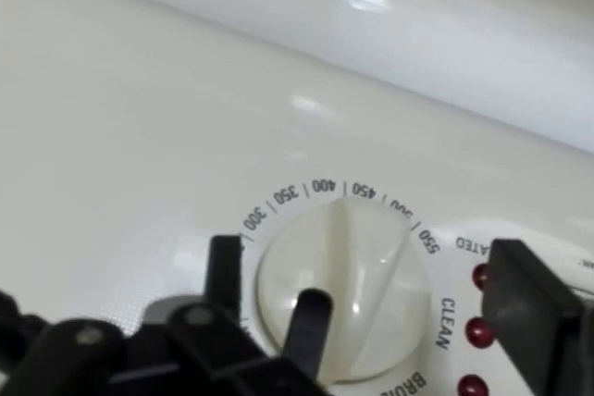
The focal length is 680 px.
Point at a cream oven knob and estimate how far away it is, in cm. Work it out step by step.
Pixel: (392, 290)
Opposite edges: (313, 207), (367, 379)
Span in pixels = √((367 - 313)² + (379 - 207)²) = 180 px
Real span ≈ 5.2 cm
Distance from the camera = focal length × real span / span in pixels = 680 × 5.2 / 180 = 19.6 cm
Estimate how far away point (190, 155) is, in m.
0.208
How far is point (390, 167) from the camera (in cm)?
22.0
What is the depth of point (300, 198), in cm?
20.9
